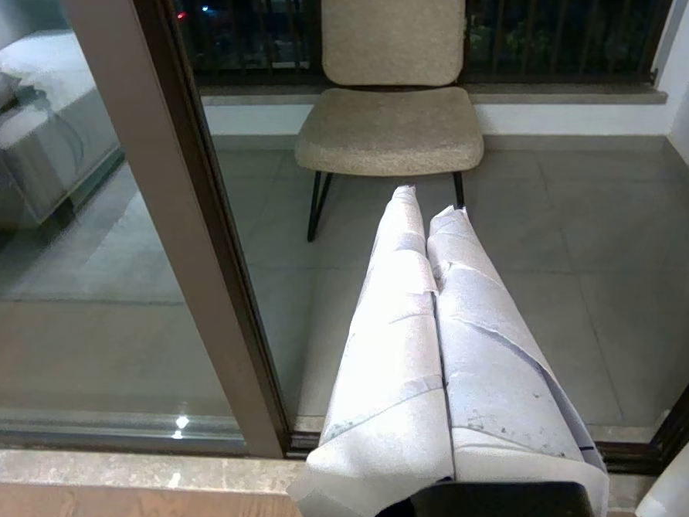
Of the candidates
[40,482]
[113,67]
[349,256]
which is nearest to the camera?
[113,67]

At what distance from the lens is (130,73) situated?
0.630 meters

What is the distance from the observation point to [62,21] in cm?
62.9

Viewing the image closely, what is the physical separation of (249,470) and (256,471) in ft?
0.053

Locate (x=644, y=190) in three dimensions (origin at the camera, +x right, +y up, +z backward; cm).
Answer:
(120.8, 27.3, -194.2)

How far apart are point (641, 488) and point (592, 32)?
1.806 m

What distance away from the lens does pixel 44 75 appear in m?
0.658

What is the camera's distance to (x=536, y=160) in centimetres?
215.9

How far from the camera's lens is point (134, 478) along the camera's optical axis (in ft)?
4.309

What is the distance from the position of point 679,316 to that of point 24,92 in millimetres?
1722

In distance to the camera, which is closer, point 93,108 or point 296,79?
point 93,108

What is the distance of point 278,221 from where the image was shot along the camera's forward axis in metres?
2.057

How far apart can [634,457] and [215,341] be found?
1003 mm

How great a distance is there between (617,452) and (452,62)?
152.0 cm

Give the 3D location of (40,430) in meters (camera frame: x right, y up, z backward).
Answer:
(-0.808, -0.459, -1.388)

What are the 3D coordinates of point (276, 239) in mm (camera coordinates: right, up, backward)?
(-258, 68, -1980)

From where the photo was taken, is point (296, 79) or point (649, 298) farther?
point (296, 79)

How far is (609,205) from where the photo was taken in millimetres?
1900

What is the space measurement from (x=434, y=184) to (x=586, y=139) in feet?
2.509

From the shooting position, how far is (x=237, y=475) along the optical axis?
4.217 ft

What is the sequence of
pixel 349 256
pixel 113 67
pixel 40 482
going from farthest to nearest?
1. pixel 349 256
2. pixel 40 482
3. pixel 113 67

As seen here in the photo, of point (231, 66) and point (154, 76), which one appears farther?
point (231, 66)

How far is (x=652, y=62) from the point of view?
206.9 centimetres
